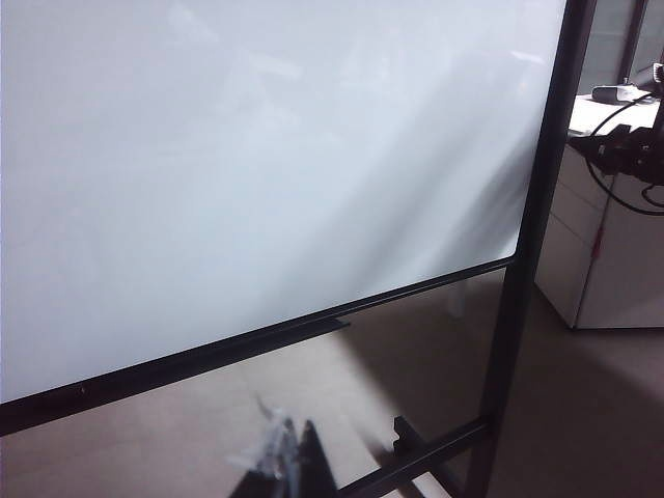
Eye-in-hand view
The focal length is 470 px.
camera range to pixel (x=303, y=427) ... 132.2 centimeters
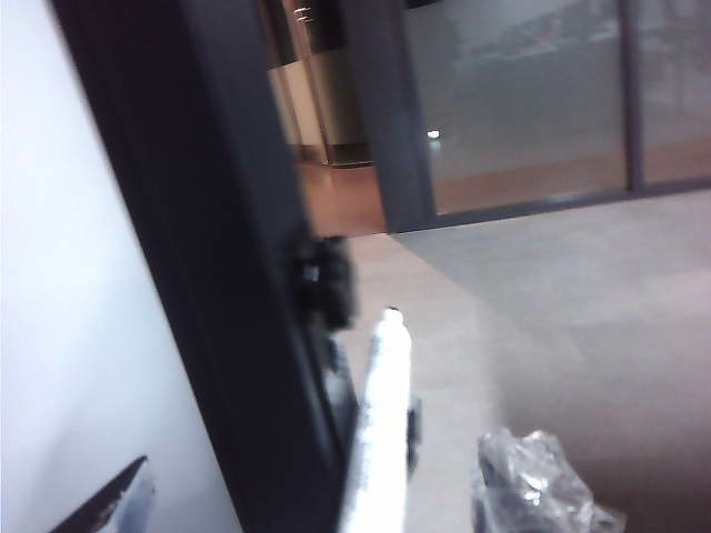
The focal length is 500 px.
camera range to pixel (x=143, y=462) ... 9.2 centimeters
